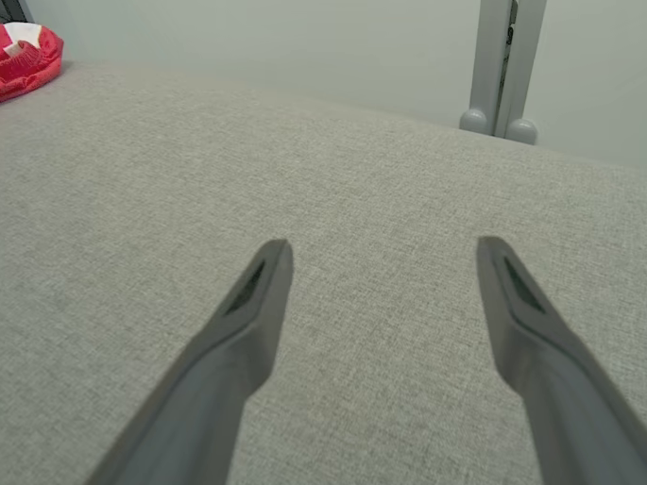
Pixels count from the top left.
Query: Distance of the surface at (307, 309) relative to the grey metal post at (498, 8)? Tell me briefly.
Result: Estimated: 19.8 in.
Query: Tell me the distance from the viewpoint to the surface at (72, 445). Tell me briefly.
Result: About 7.1 in.
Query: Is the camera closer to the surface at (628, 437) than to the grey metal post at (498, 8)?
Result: Yes
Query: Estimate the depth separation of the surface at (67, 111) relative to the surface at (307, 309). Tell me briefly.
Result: It's 7.5 in farther away.
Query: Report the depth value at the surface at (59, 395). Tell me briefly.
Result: About 7.7 in.
